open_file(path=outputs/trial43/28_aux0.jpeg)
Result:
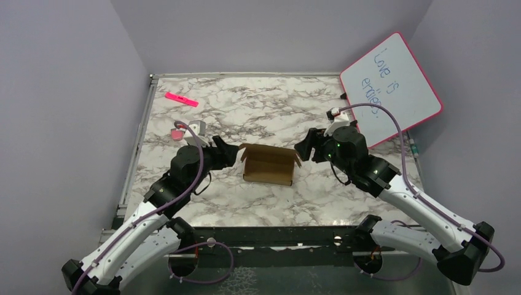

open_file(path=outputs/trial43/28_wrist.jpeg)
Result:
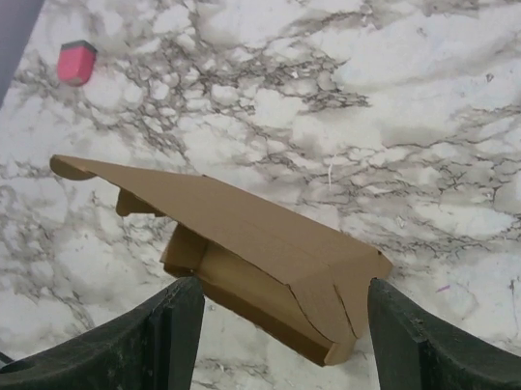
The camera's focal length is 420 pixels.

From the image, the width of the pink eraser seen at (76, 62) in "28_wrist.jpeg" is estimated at 1.9 inches.
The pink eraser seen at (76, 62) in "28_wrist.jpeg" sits 21.0 inches from the camera.
